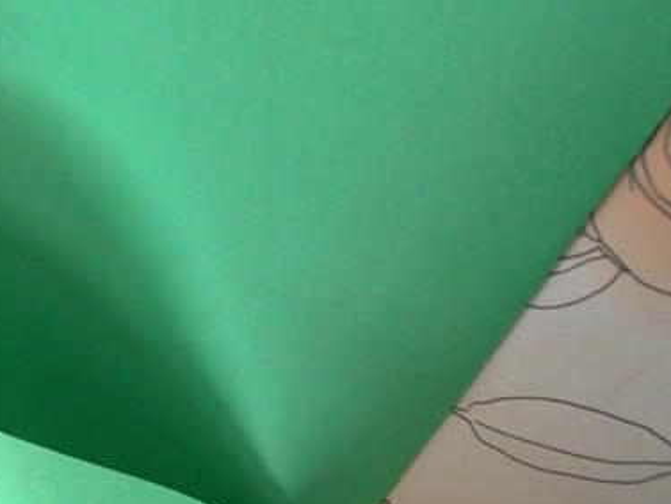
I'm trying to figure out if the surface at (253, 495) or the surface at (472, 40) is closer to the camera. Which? The surface at (472, 40) sits closer.
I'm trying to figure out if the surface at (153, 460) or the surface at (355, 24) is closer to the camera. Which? The surface at (355, 24) sits closer.
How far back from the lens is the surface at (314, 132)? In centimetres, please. It's 7.3 cm away.
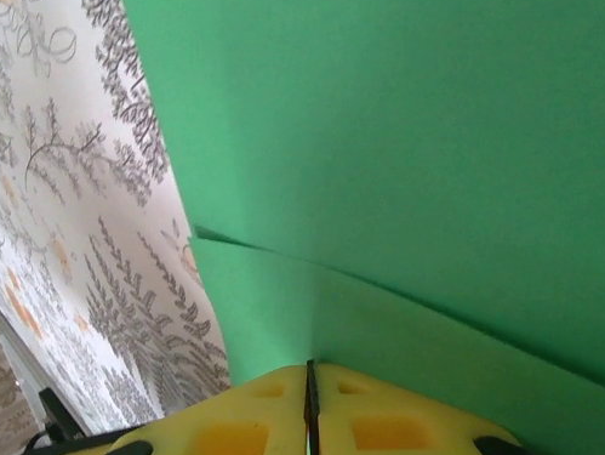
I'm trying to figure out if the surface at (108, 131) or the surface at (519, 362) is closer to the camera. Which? The surface at (519, 362) sits closer.
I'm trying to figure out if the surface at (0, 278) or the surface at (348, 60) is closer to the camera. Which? The surface at (348, 60) sits closer.
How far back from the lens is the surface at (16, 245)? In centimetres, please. It's 29.0 cm away.
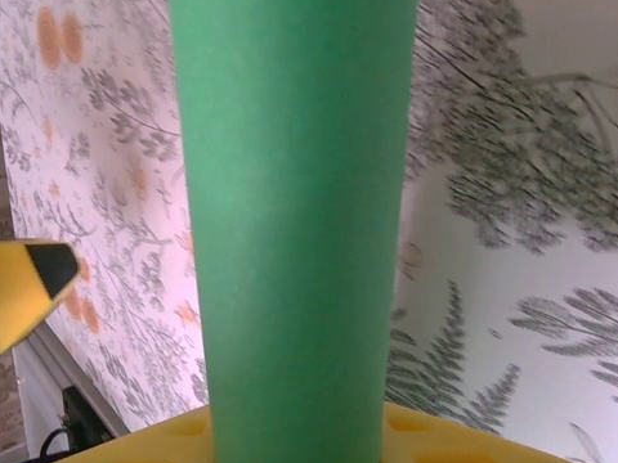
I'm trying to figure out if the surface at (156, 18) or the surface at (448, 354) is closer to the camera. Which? The surface at (448, 354) sits closer.
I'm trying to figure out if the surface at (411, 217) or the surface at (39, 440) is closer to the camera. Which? The surface at (411, 217) sits closer.
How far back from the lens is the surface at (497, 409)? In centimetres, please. It's 14.8 cm away.
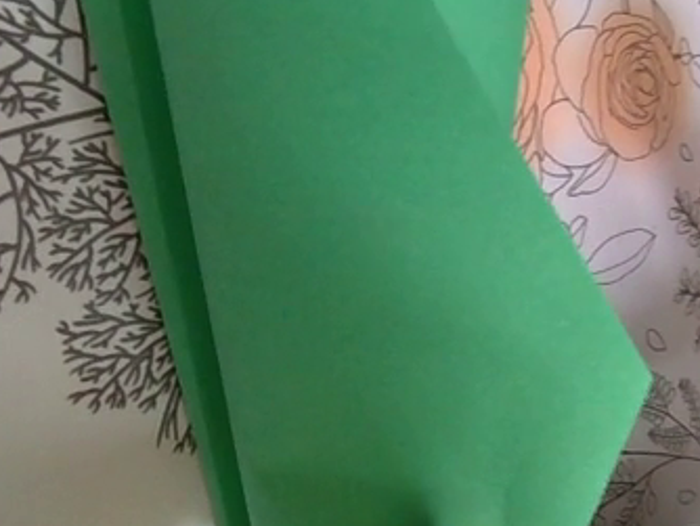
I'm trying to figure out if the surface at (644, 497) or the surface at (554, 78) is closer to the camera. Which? The surface at (554, 78) sits closer.
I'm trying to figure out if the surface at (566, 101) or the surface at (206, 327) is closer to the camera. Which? The surface at (206, 327) sits closer.
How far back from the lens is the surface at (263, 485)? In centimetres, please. It's 9.5 cm away.
